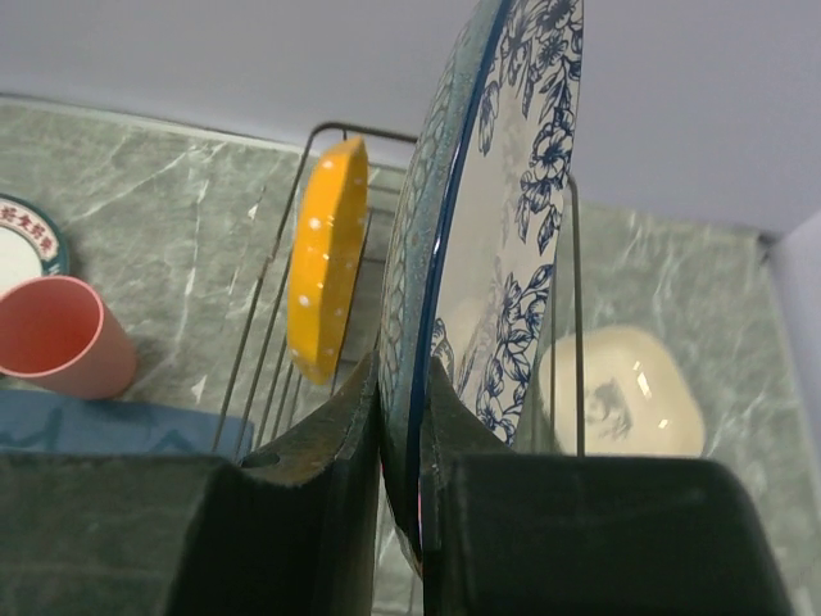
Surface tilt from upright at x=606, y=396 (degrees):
89 deg
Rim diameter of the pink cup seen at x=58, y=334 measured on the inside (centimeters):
7.2 centimeters
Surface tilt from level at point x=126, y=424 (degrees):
3 deg
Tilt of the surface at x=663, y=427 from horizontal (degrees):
24 deg
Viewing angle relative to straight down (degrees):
26 deg
